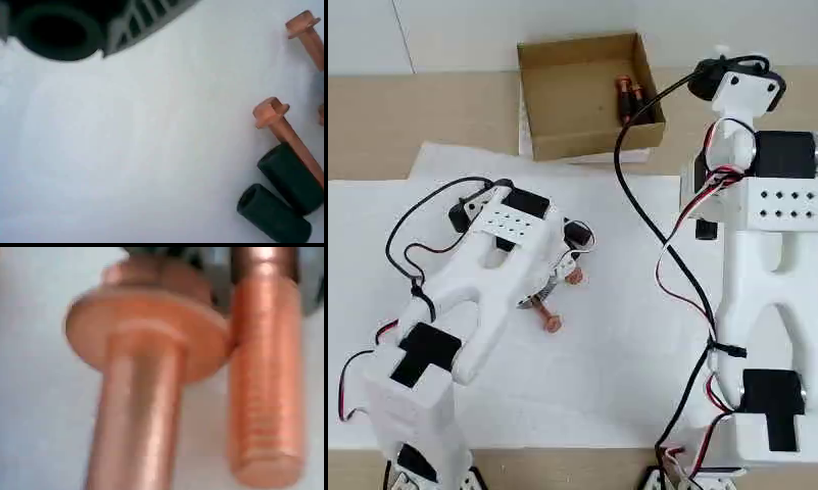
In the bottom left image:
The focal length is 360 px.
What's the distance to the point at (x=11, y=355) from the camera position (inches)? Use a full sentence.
The point at (x=11, y=355) has a depth from the camera of 5.2 in.
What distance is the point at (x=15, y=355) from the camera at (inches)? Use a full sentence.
Looking through the camera, the point at (x=15, y=355) is about 5.2 in away.
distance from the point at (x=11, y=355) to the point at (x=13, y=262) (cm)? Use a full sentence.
Measured point to point, the point at (x=11, y=355) and the point at (x=13, y=262) are 3.5 cm apart.
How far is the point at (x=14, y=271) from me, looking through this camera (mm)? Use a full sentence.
The depth of the point at (x=14, y=271) is 117 mm.
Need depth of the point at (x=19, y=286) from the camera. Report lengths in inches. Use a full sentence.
The point at (x=19, y=286) lies at roughly 4.7 in from the camera.
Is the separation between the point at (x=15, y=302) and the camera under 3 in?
no
